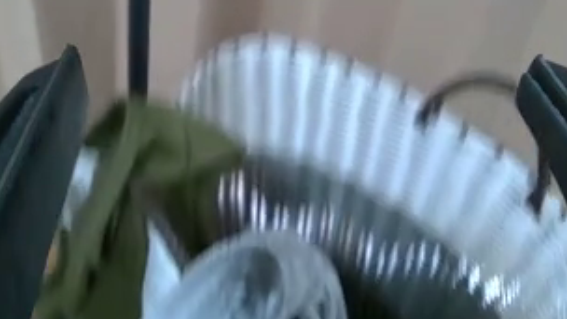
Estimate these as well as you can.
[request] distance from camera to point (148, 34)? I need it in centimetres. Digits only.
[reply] 61.0
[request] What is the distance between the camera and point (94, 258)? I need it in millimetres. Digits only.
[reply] 474
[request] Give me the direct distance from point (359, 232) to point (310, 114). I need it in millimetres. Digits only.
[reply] 162
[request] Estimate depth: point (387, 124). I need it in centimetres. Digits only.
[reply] 66.7
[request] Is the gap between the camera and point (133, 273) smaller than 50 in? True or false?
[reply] true
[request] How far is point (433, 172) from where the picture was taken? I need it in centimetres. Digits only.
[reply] 65.2
